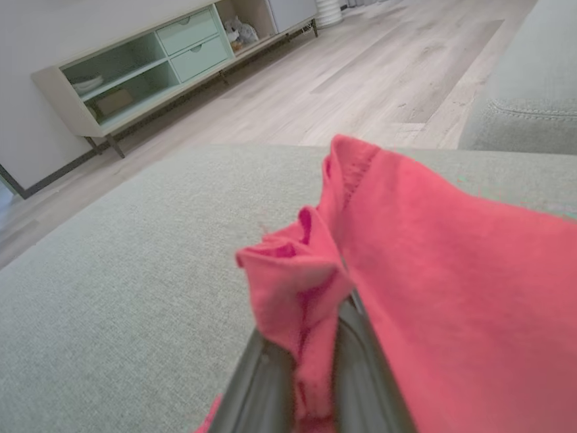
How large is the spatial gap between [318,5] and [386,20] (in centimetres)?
65.5

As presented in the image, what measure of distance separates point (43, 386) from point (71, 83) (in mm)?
1952

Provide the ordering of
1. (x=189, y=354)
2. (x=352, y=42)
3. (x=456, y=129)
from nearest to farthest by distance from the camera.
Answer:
(x=189, y=354) → (x=456, y=129) → (x=352, y=42)

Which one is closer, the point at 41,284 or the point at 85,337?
the point at 85,337

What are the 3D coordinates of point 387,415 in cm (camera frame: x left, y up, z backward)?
(-1.7, -3.4, -5.2)

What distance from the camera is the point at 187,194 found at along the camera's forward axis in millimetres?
352

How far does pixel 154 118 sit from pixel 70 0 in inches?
29.21

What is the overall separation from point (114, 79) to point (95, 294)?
191.0 centimetres

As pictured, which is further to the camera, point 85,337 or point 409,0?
point 409,0

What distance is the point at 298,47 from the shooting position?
2.652 m

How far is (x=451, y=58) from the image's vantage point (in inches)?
57.63

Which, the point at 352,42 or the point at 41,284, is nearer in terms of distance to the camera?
the point at 41,284

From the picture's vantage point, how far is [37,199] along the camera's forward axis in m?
1.799

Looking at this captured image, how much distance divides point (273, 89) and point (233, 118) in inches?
13.95

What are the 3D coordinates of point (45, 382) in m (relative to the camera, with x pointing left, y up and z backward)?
(0.151, -0.103, -0.201)

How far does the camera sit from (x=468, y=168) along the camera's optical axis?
0.243 meters

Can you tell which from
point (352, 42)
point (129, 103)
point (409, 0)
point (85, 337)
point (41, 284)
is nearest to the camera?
point (85, 337)

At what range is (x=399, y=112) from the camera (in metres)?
1.206

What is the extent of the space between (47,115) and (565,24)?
2.157 m

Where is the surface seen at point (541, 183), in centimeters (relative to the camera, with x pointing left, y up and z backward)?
(-16.7, 2.2, -20.2)

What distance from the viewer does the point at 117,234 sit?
329 mm

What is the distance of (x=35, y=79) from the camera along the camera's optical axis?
1699 mm

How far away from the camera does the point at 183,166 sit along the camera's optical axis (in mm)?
440
